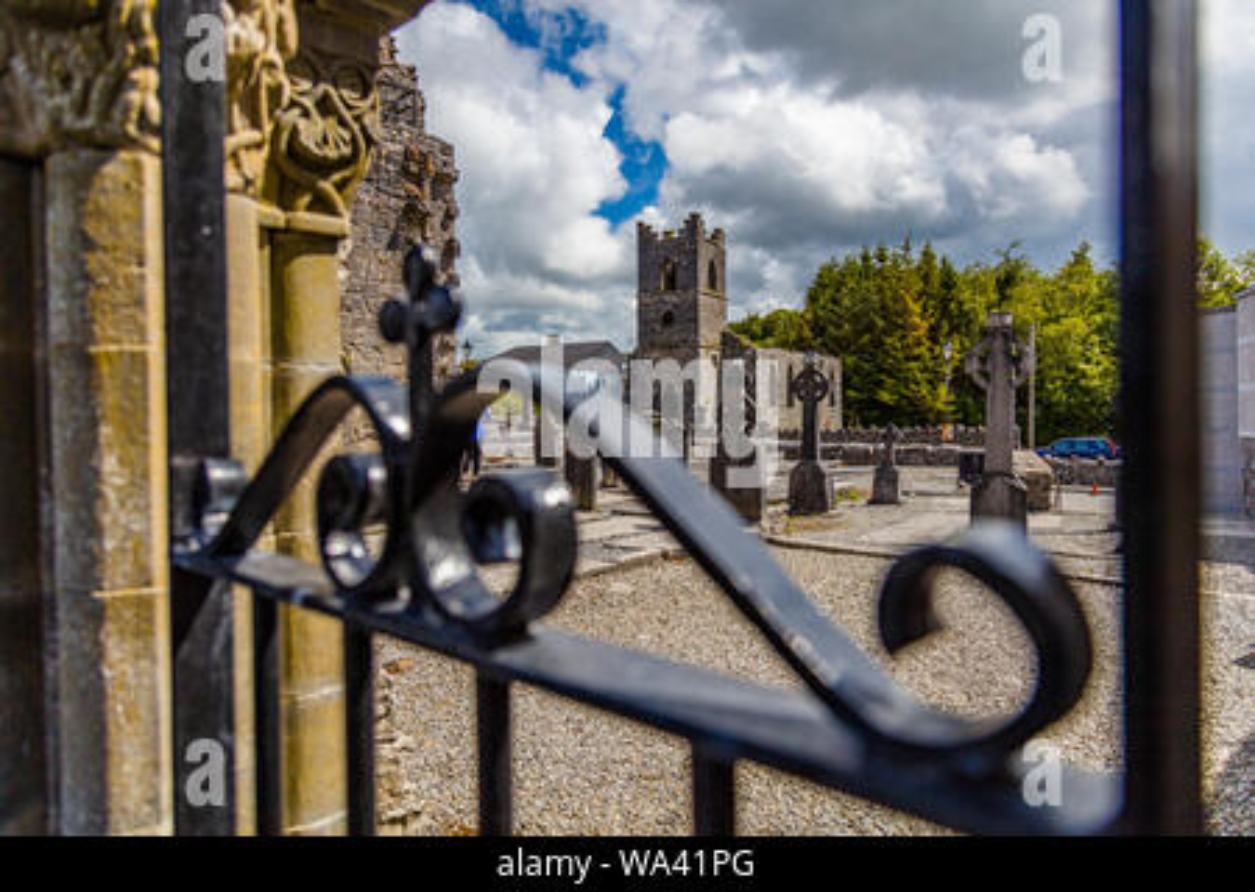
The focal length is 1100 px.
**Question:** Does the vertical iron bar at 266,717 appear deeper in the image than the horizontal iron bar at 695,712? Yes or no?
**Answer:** Yes.

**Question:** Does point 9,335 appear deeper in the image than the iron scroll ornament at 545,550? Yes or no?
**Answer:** Yes.

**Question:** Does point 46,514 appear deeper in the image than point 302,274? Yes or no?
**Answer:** No.

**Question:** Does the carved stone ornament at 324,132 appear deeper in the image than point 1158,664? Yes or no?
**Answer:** Yes.

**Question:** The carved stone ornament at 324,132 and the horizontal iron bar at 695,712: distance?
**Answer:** The distance from the carved stone ornament at 324,132 to the horizontal iron bar at 695,712 is 1.16 m.

